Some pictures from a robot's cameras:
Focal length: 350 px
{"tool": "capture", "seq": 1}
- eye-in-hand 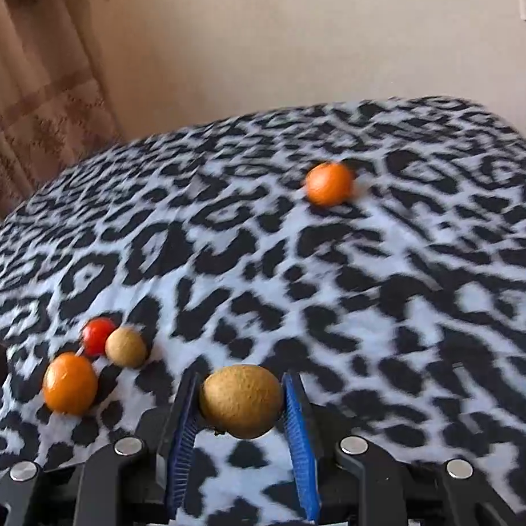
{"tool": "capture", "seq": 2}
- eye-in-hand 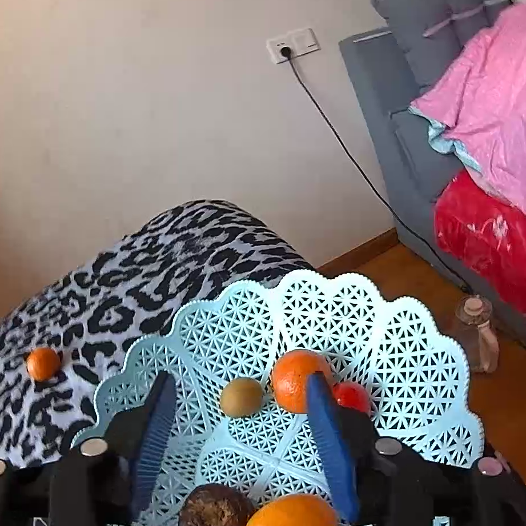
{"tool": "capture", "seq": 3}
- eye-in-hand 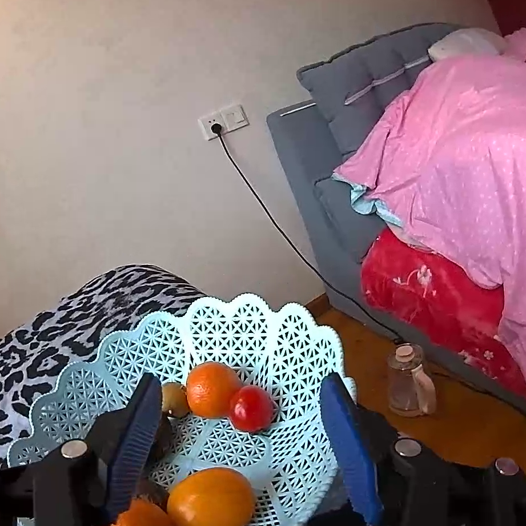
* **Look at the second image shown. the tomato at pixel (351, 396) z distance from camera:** 17.5 centimeters
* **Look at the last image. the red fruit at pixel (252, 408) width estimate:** 2.8 centimeters
